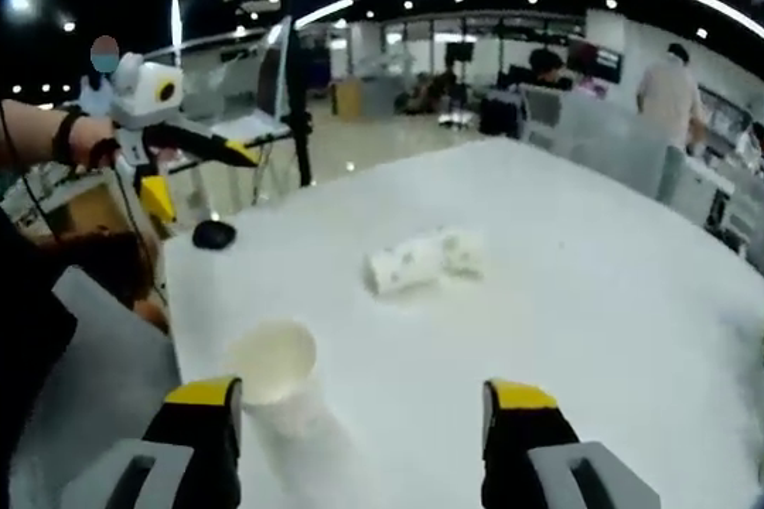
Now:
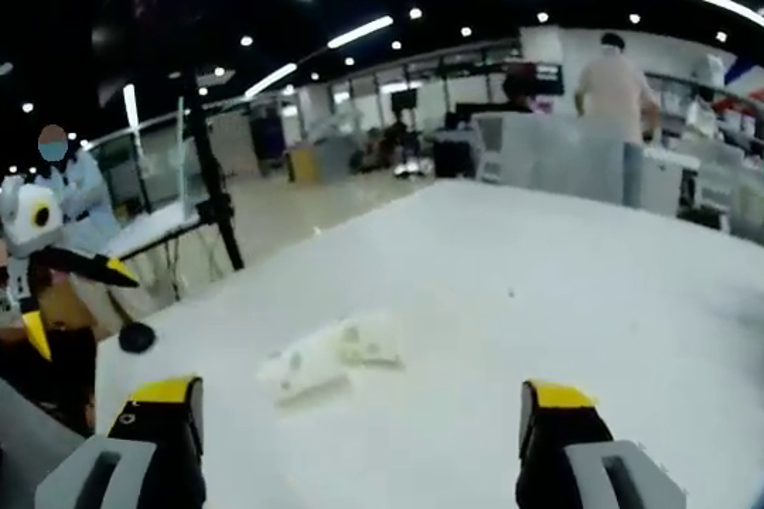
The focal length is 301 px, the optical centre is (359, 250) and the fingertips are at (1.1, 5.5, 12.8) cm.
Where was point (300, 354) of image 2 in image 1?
[411, 252]
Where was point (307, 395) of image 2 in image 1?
[406, 290]
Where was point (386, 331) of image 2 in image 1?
[477, 248]
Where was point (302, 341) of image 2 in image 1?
[407, 243]
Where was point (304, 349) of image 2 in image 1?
[414, 249]
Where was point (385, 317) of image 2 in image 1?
[477, 236]
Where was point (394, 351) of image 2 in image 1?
[479, 266]
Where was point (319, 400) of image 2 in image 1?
[412, 298]
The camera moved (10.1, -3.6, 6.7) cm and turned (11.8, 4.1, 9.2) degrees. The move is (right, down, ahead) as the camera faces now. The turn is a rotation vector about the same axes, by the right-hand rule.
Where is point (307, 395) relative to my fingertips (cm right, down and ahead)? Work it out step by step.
Match in image 1: (406, 290)
Lens distortion: too large to triangulate
Estimated depth ≈ 30.2 cm
Right of the camera ≈ -5.7 cm
Down from the camera ≈ 16.1 cm
Offset = (right, down, depth) - fingertips = (-5.7, 16.1, 30.2) - (1.1, 5.5, 12.8) = (-6.8, 10.6, 17.4) cm
If I closed now, would that point be between the fingertips? no
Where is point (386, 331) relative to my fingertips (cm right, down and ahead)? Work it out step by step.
Match in image 1: (477, 248)
Lens distortion: too large to triangulate
Estimated depth ≈ 30.9 cm
Right of the camera ≈ 2.9 cm
Down from the camera ≈ 8.6 cm
Offset = (right, down, depth) - fingertips = (2.9, 8.6, 30.9) - (1.1, 5.5, 12.8) = (1.8, 3.1, 18.1) cm
If I closed now, would that point be between the fingertips? no
